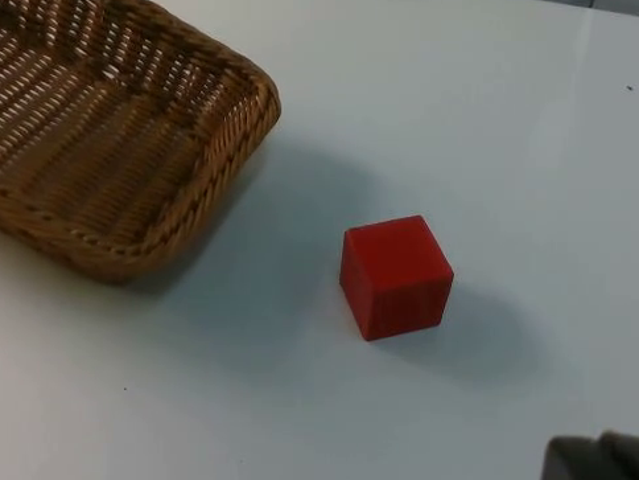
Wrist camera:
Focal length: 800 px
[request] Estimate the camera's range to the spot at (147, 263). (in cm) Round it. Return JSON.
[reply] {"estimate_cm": 46}
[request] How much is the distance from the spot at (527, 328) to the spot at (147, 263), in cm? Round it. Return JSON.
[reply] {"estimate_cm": 23}
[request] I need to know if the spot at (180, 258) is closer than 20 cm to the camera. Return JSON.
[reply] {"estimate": false}
